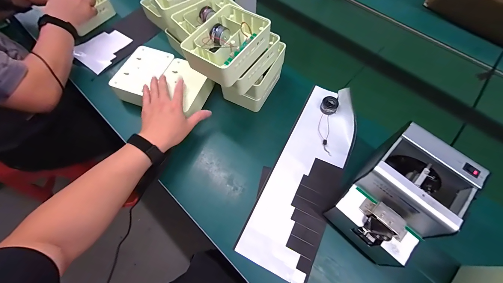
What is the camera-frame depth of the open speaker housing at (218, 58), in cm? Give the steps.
Opposite edges: (256, 14), (198, 72)
True size across the view ≈ 15.3 cm
Size in the image = √((256 - 198)² + (72 - 14)²) = 82 px
Focal length ≈ 220 px
Depth = focal length · true size / size in the image = 220 · 15.3 / 82 = 41.0 cm
